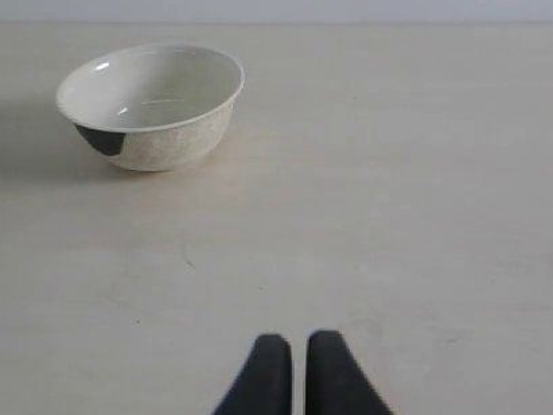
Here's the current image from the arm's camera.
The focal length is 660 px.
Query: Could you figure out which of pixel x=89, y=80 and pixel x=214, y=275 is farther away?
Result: Pixel x=89, y=80
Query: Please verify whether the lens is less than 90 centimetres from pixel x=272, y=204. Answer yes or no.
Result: Yes
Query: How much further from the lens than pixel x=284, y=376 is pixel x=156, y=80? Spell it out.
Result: Forty centimetres
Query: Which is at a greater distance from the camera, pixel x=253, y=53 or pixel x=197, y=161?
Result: Pixel x=253, y=53
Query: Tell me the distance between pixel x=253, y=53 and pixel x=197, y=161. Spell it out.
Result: Eighteen centimetres
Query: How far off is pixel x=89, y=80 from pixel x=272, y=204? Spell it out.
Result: Sixteen centimetres
